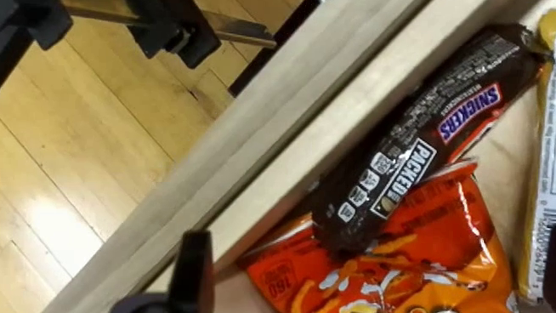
(1) Are the camera and point (111, 167) separated by more than 800 mm? Reply YES or NO.
Solution: YES
(2) Distance of point (111, 167) relative to point (390, 156)? Tell me briefly.
Solution: I get 1049 mm.
(3) What's the camera depth reading for point (405, 307)? Tell me briefly.
Solution: Point (405, 307) sits about 259 mm away.
(4) Compute the depth difference, point (293, 266) minus point (89, 312). Tell me briefly.
Solution: Approximately 42 mm.
(5) What's the distance to point (390, 156) from the camera position? Tell me briefly.
Solution: Around 261 mm.
(6) which is nearer, point (536, 128) or point (133, 94)
Tell me briefly.
Solution: Point (536, 128) is closest.
